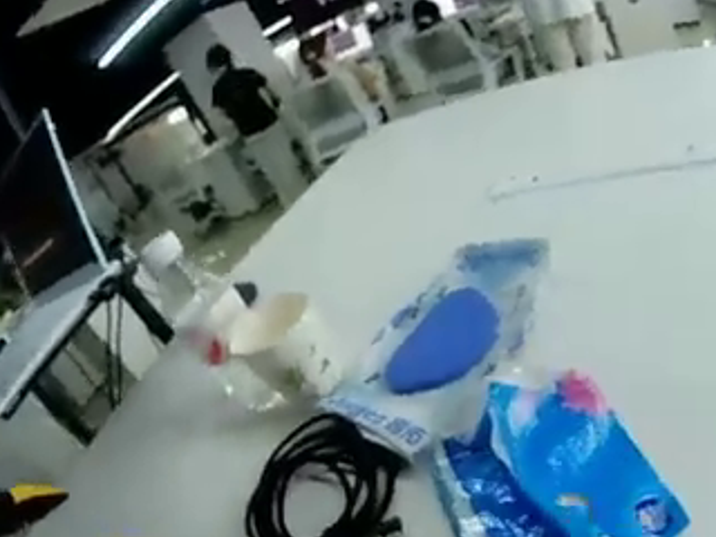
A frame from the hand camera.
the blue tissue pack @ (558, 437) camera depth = 24 centimetres
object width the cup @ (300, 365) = 6 centimetres
